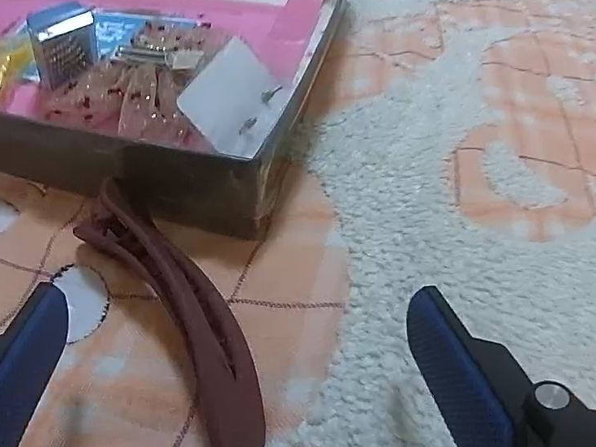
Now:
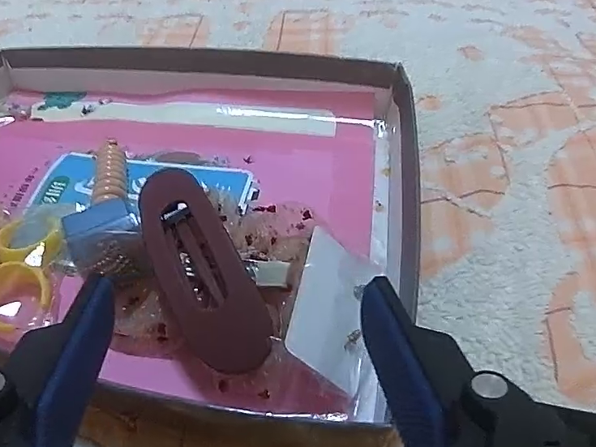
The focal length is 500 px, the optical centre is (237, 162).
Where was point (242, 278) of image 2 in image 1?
[155, 60]
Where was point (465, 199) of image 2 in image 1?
[393, 56]
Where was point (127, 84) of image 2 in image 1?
out of view
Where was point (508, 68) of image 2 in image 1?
out of view
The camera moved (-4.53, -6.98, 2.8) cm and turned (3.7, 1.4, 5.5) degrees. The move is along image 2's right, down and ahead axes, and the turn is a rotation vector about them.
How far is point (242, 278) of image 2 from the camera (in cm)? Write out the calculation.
In image 1: (155, 60)
Lens distortion: small
Corrected for the turn = (155, 60) rotated by (-3.7, -1.4, -5.5) degrees = (136, 102)
Disparity in y = 102 - 278 = -176 px
Pixels from centre = 102 - 162 = -60 px
Depth = (focal length * move down - pixels from centre * move ahead) / disparity = (500 * (-6.98) - (-60) * 2.8) / (-176) = (-3490 - (-168)) / (-176) = -3322 / (-176) = 18.9 cm
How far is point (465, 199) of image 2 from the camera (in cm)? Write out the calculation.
In image 1: (393, 56)
Lens distortion: too large to triangulate
Depth by eye ≈ 24.8 cm
